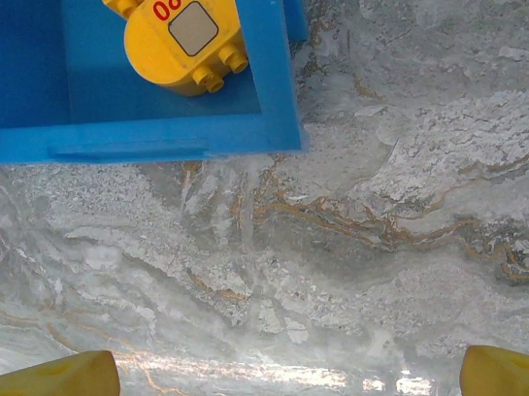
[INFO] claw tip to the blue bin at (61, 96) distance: 200 mm
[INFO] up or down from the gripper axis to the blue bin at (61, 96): up
